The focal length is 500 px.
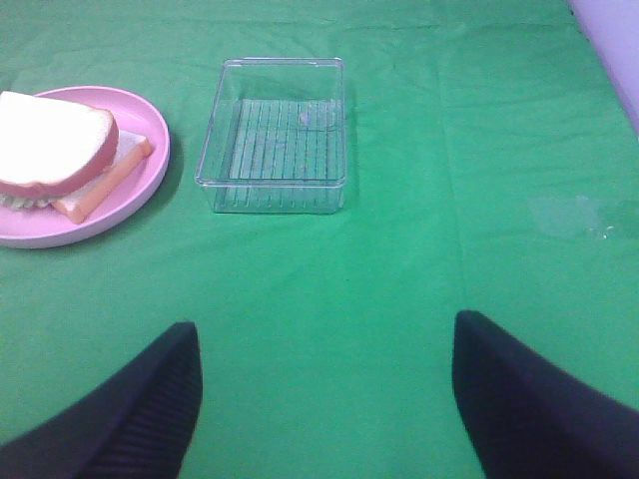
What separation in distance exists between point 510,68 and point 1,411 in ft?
2.014

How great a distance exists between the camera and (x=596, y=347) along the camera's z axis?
1.245 ft

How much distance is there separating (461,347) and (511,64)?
0.588m

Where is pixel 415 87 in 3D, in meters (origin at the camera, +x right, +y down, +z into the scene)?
(0.113, -0.158, 0.588)

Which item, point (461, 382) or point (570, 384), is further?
point (461, 382)

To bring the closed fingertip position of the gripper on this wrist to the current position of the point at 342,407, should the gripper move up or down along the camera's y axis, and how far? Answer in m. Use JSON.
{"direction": "down", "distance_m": 0.098}

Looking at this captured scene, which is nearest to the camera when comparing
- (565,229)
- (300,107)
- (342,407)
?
(342,407)

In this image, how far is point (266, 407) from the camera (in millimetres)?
349

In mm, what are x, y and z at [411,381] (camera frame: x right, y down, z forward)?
(66, 116, 361)

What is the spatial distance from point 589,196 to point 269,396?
1.149ft

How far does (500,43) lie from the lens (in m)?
0.647

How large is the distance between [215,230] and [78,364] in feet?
0.495

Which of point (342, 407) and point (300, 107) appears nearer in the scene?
point (342, 407)

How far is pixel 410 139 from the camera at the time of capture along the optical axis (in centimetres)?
53.0

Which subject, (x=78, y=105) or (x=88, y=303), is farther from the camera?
(x=78, y=105)

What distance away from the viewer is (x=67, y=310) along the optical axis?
39.8cm

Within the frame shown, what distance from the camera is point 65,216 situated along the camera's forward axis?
1.486 feet

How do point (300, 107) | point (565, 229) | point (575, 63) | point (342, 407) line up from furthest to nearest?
1. point (575, 63)
2. point (300, 107)
3. point (565, 229)
4. point (342, 407)

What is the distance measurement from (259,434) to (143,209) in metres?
0.236

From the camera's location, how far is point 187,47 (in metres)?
0.641

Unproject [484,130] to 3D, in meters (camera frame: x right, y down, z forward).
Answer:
(0.177, -0.098, 0.539)

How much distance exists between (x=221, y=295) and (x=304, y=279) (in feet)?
0.226

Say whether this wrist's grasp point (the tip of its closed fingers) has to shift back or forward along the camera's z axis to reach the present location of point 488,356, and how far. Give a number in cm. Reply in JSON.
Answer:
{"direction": "back", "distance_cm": 2.2}

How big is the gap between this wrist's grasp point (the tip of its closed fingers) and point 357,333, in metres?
0.272

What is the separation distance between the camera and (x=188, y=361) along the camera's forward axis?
10.7cm

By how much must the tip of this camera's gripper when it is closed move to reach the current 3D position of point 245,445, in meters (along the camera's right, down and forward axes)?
(-0.050, 0.117, 0.213)

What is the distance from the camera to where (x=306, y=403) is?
351 mm
